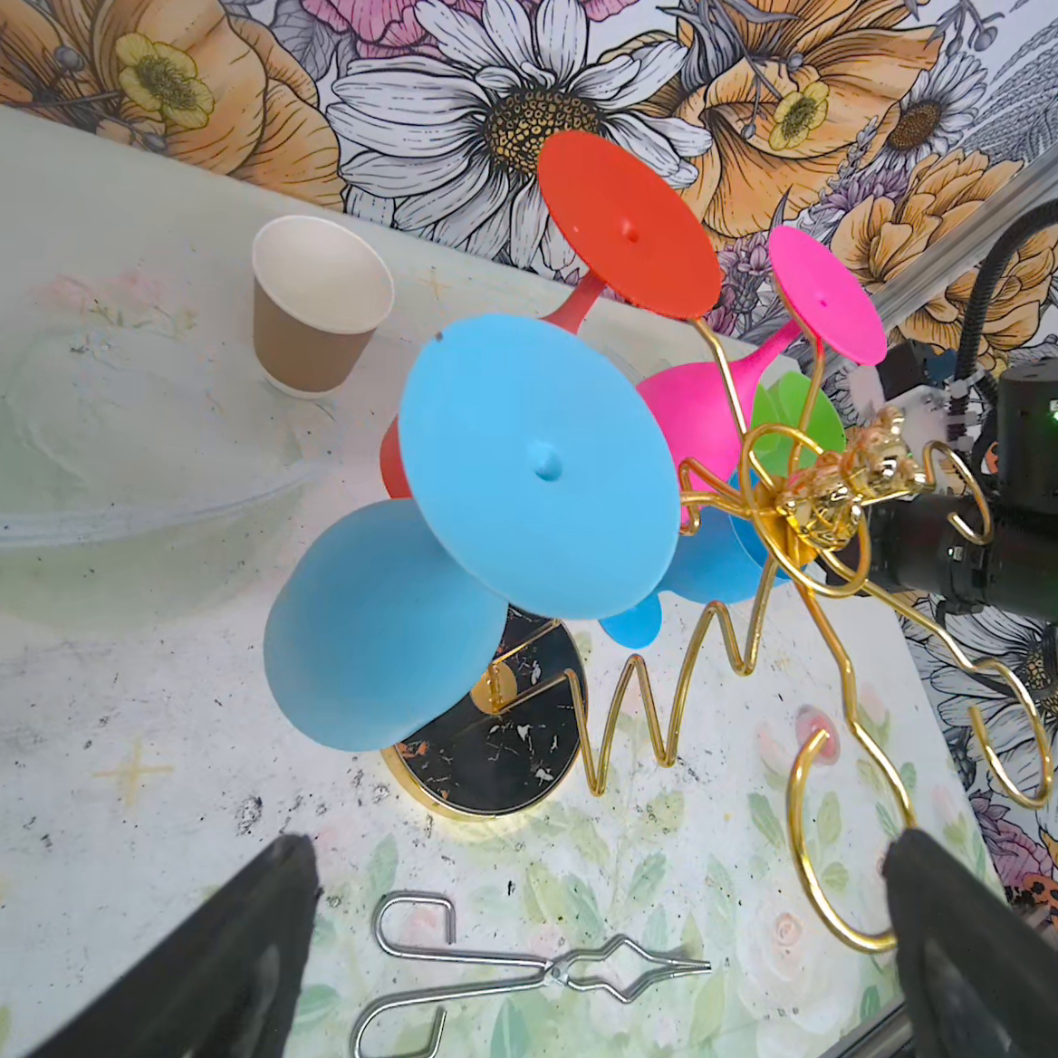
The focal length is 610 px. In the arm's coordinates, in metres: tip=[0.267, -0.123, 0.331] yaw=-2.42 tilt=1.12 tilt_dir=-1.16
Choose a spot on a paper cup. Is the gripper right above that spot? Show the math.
Paper cup: pixel (316, 302)
Spot straight below the gripper: (270, 922)
Offset right in the picture ≈ -0.069 m, after correcting for the viewing angle (in raw pixels, the point is right of the landing spot)
Offset up in the picture ≈ 0.322 m
Picture right, in the arm's axes = (cos(yaw), sin(yaw)) = (cos(-2.42), sin(-2.42)) = (-0.751, -0.661)
Picture up, in the arm's axes = (-sin(yaw), cos(yaw)) = (0.661, -0.751)
Move = offset right × picture right + offset up × picture up = -0.069 × (-0.751, -0.661) + 0.322 × (0.661, -0.751) = (0.265, -0.196) m
Goal = tip + move = (0.267, -0.123) + (0.265, -0.196) = (0.532, -0.319) m
Distance to move = √(0.265² + (-0.196)²) = 0.330 m
Lined up (within 0.02 m)? 0.330 ≥ 0.02, so no
